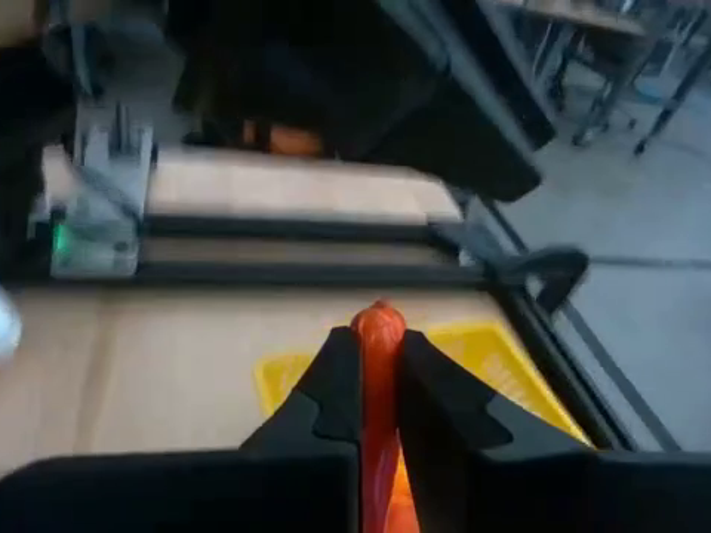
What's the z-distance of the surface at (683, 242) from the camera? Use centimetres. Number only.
258.0
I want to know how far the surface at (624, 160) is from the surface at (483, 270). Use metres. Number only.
3.467
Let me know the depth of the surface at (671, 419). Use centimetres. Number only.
155.1
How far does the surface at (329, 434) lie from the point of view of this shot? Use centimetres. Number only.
6.1
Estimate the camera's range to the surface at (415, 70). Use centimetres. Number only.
9.9
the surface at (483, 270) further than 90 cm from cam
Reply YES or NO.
NO.
